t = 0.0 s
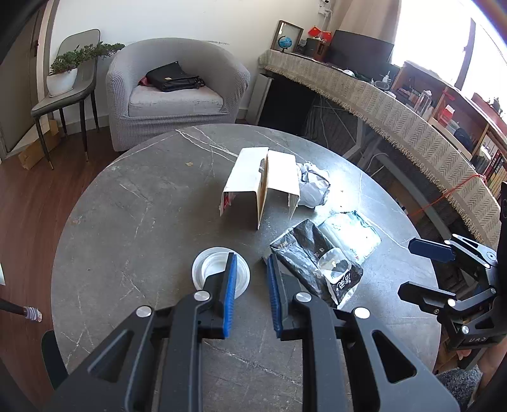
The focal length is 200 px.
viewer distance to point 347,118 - 120.5 cm
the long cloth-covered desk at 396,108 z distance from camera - 55.6 cm
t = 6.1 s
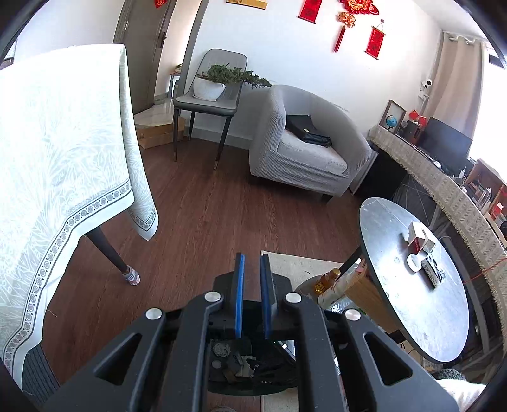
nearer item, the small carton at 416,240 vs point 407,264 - point 407,264
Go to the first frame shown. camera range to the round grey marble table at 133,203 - 15.5 cm
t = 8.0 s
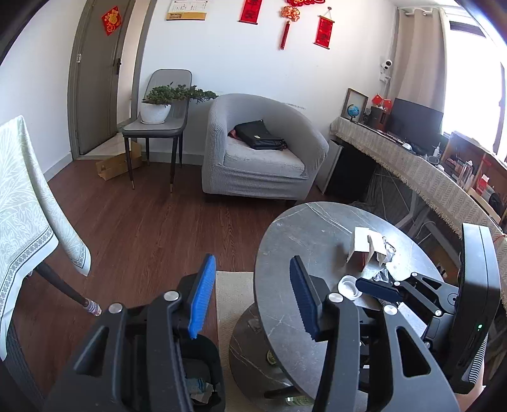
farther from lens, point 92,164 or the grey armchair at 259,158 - point 92,164
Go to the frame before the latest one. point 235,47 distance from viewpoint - 110.1 cm
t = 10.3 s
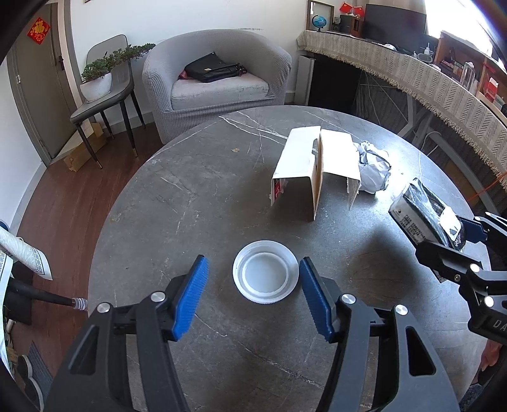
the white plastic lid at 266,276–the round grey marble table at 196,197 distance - 8.7 cm
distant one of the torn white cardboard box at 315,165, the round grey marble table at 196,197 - the round grey marble table
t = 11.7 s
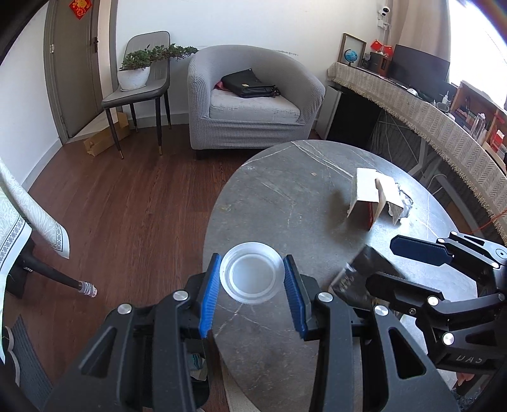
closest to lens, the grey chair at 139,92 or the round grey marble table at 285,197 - the round grey marble table
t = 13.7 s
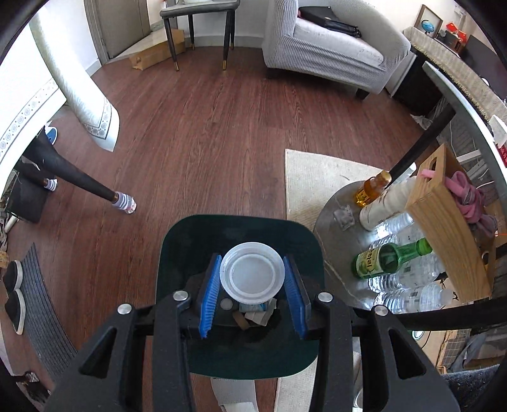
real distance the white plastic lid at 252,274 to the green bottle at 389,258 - 31.4 cm
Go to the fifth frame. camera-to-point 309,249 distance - 18.0 cm
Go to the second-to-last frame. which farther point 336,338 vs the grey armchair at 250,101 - the grey armchair at 250,101
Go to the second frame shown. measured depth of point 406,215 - 44.9 cm
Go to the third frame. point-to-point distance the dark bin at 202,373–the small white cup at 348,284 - 55.8 cm
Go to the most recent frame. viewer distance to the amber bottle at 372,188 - 39.2 cm
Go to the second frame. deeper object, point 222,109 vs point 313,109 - point 313,109
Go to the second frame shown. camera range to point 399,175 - 143.4 cm
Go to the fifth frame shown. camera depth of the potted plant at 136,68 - 72.7 cm
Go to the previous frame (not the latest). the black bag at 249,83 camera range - 98.6 cm
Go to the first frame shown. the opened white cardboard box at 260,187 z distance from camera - 14.9 cm
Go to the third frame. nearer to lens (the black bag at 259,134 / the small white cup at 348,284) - the small white cup
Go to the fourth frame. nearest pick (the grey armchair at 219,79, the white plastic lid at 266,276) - the white plastic lid
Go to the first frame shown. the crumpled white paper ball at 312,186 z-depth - 19.7 cm
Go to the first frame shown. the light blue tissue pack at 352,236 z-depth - 16.5 cm
